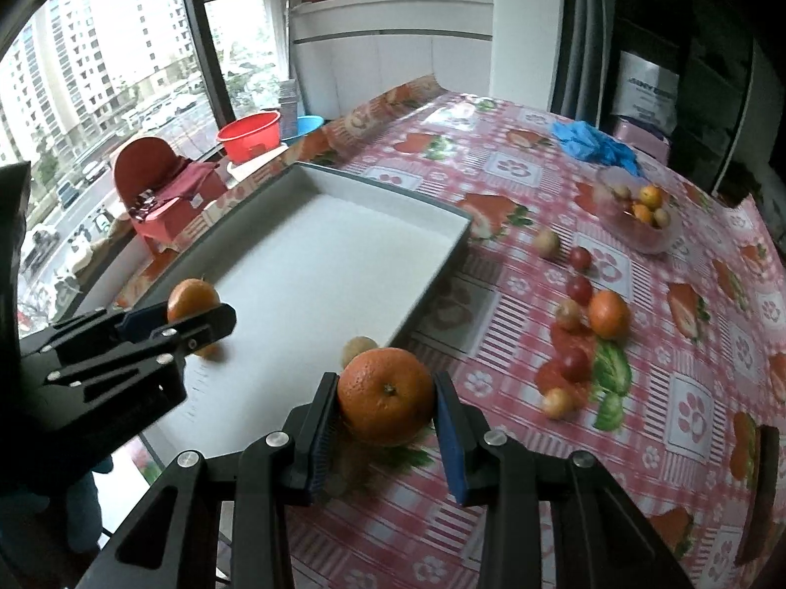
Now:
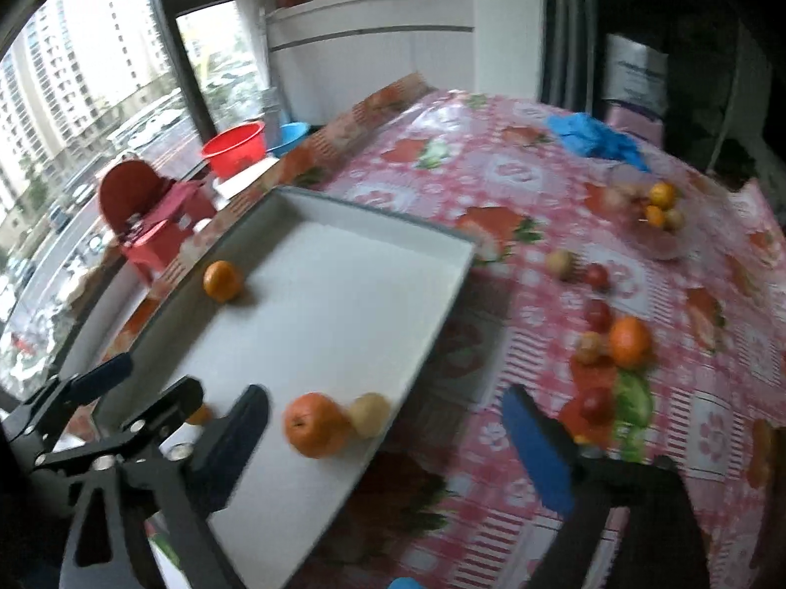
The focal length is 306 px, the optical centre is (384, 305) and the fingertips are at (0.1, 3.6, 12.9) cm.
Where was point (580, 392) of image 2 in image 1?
[559, 354]
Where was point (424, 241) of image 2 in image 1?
[423, 216]
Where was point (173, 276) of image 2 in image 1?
[195, 231]
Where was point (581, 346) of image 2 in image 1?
[561, 314]
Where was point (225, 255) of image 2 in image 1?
[244, 217]
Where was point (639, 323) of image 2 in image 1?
[616, 297]
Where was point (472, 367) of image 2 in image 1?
[460, 322]
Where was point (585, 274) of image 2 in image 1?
[570, 256]
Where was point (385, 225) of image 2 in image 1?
[390, 201]
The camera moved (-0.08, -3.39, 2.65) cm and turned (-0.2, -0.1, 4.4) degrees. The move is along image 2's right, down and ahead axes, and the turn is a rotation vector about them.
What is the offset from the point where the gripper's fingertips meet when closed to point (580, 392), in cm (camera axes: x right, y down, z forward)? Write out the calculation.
In image 1: (559, 354)
Lens distortion: too large to triangulate
Estimated depth ≈ 17.2 cm
Right of the camera ≈ 13.4 cm
Down from the camera ≈ 6.0 cm
Offset = (right, down, depth) - fingertips = (13.4, 6.0, 17.2) - (0.1, 3.6, 12.9) = (13.3, 2.4, 4.3) cm
Between the fingers? no
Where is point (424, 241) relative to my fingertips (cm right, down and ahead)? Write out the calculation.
In image 1: (423, 216)
Lens distortion: too large to triangulate
Estimated depth ≈ 23.9 cm
Right of the camera = (x - centre x) × depth / focal length = (424 - 384) × 23.9 / 306 = 3.1 cm
Down from the camera = (y - centre y) × depth / focal length = (241 - 305) × 23.9 / 306 = -5.0 cm
Offset = (right, down, depth) - fingertips = (3.1, -5.0, 23.9) - (0.1, 3.6, 12.9) = (3.0, -8.6, 11.0) cm
Between the fingers? no
